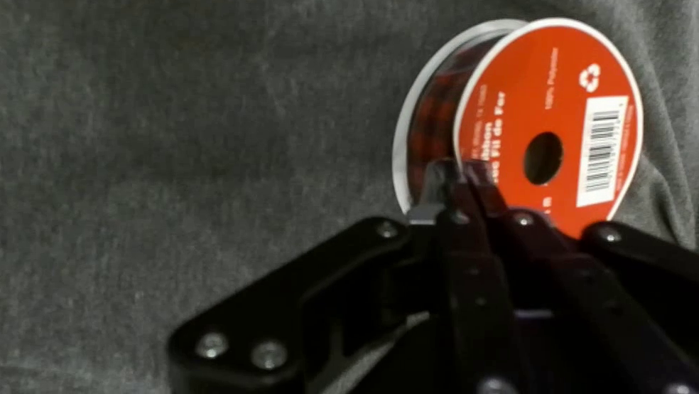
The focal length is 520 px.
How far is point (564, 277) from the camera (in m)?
0.097
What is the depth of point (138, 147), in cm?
14.8
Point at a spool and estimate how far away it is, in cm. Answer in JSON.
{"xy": [523, 103], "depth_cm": 16.3}
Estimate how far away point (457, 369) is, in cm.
7.2
